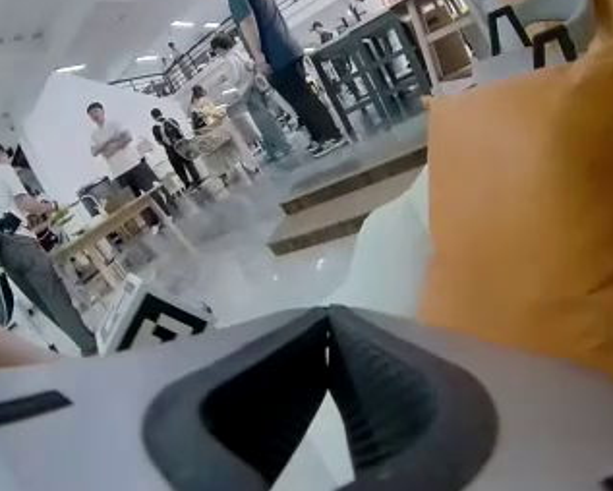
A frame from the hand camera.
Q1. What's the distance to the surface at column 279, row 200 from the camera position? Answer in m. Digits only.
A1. 2.13

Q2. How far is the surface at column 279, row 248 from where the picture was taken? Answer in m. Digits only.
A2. 1.82

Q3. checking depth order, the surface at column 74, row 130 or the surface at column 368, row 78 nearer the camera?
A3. surface at column 368, row 78

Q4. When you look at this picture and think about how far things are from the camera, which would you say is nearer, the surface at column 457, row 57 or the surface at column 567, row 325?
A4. surface at column 567, row 325

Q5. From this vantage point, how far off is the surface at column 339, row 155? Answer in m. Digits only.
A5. 2.06

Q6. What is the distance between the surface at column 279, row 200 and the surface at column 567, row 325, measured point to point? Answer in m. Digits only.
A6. 1.97

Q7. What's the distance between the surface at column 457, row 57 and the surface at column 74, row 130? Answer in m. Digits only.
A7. 5.43

